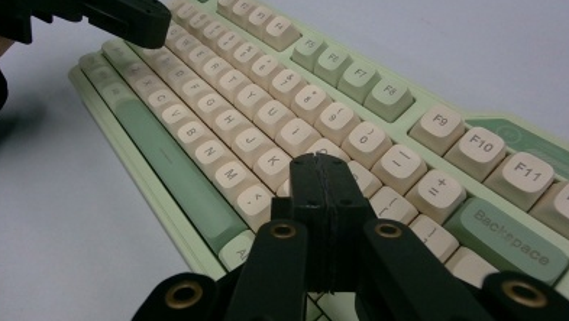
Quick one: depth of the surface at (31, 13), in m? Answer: ~0.162 m
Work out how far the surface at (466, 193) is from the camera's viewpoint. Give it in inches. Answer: ~5.0 in
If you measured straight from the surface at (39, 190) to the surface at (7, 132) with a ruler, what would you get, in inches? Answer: ~2.9 in
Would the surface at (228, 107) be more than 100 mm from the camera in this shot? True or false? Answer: true
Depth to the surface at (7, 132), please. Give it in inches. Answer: ~9.3 in
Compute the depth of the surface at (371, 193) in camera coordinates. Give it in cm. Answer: ~13.4 cm
